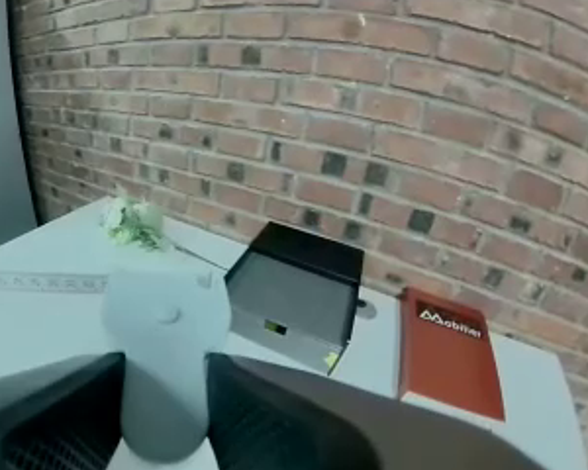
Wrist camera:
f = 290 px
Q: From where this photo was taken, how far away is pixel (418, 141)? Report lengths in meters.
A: The camera is 0.513 m from pixel (418, 141).
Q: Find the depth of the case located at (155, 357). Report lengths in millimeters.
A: About 98 mm.
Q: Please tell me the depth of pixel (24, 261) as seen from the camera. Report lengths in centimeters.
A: Maybe 43.3 cm.
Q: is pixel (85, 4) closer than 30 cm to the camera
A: No
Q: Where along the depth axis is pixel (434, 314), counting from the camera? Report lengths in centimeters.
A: Roughly 57.1 cm from the viewpoint.
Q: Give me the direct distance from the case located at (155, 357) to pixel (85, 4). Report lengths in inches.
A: About 34.5 in apart.
